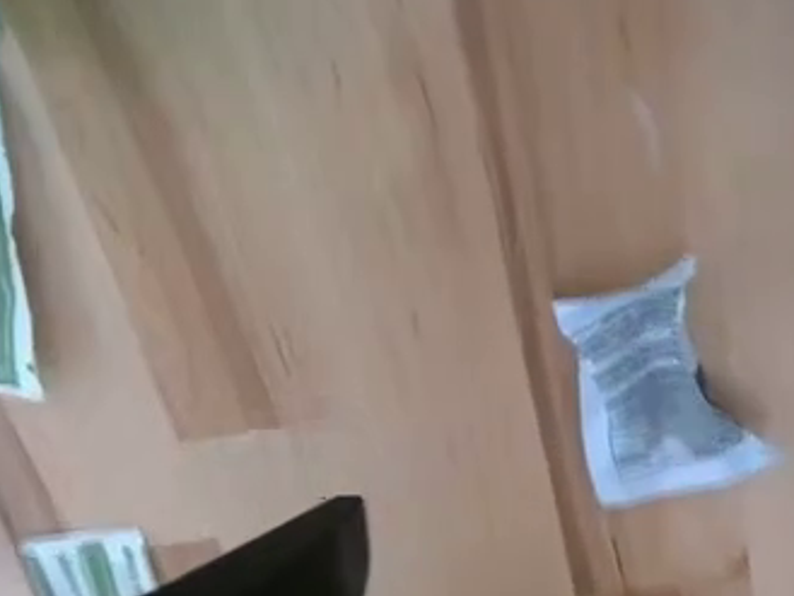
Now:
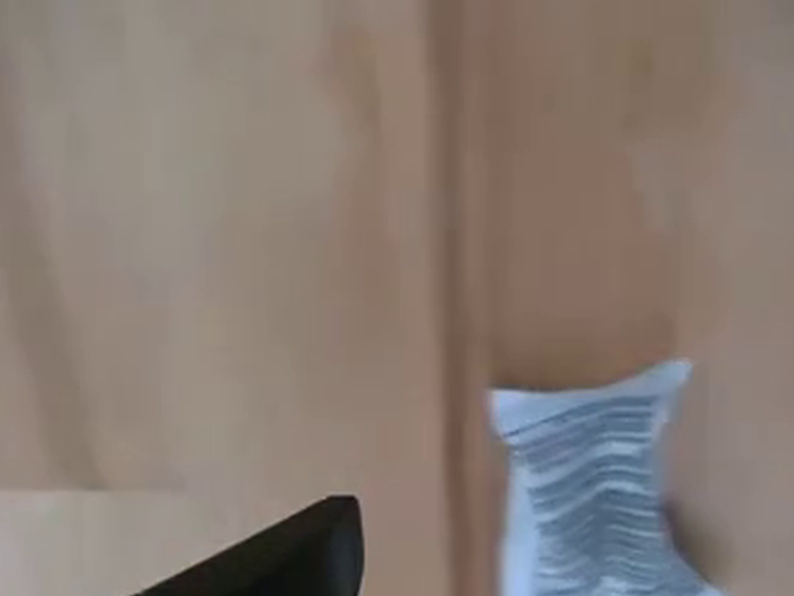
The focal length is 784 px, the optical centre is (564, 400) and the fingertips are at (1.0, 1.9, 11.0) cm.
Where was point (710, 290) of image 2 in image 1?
[706, 197]
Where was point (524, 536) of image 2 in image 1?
[597, 413]
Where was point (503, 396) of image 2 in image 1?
[561, 307]
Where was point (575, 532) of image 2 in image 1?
[634, 404]
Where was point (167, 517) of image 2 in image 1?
[327, 441]
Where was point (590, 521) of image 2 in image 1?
[644, 394]
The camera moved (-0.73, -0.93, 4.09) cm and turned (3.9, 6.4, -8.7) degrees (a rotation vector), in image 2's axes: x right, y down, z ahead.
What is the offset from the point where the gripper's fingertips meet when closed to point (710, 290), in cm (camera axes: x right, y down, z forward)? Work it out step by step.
Match in image 1: (706, 197)
Lens distortion: small
With the camera's turn undone = (706, 197) rotated by (-3.9, -6.4, 8.7) degrees = (640, 272)
Disparity in x = 640 - 710 = -70 px
Pixels from centre = 640 - 564 = 76 px
Depth = (focal length * move right - pixels from centre * move ahead) / disparity = (784 * (-0.73) - 76 * 4.09) / (-70) = (-572.32 - 310.84) / (-70) = -883.16 / (-70) = 12.6 cm
Right of the camera = (x - centre x) * depth / focal length = (710 - 564) * 12.6 / 784 = 2.3 cm
Down from the camera = (y - centre y) * depth / focal length = (290 - 400) * 12.6 / 784 = -1.8 cm
Offset = (right, down, depth) - fingertips = (2.3, -1.8, 12.6) - (1.0, 1.9, 11.0) = (1.3, -3.7, 1.6) cm
Would closing now pinch that exact spot? no
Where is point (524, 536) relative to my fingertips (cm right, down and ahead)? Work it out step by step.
Match in image 1: (597, 413)
Lens distortion: small
With the camera's turn undone = (597, 413) rotated by (-3.9, -6.4, 8.7) degrees = (503, 465)
Disparity in y = 465 - 536 = -71 px
Pixels from centre = 465 - 400 = 65 px
Depth = (focal length * move down - pixels from centre * move ahead) / disparity = (784 * (-0.93) - 65 * 4.09) / (-71) = (-729.12 - 265.85) / (-71) = -994.97 / (-71) = 14.0 cm
Right of the camera = (x - centre x) * depth / focal length = (524 - 564) * 14.0 / 784 = -0.7 cm
Down from the camera = (y - centre y) * depth / focal length = (536 - 400) * 14.0 / 784 = 2.4 cm
Offset = (right, down, depth) - fingertips = (-0.7, 2.4, 14.0) - (1.0, 1.9, 11.0) = (-1.7, 0.5, 3.0) cm
Would closing now pinch that exact spot? no
